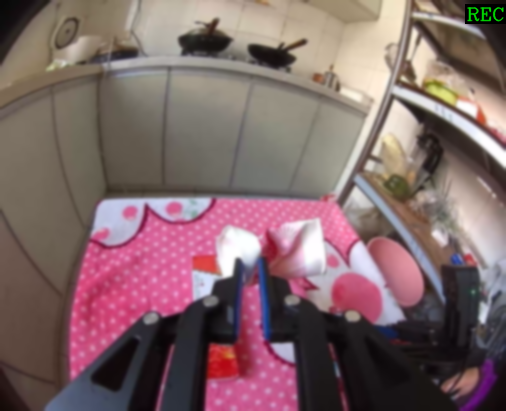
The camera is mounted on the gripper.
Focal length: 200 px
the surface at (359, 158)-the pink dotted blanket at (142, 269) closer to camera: the pink dotted blanket at (142, 269)
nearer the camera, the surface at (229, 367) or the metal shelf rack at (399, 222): the surface at (229, 367)
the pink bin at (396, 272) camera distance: 47cm
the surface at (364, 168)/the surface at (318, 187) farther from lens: the surface at (318, 187)
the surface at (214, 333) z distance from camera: 6cm
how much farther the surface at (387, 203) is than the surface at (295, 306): 46cm
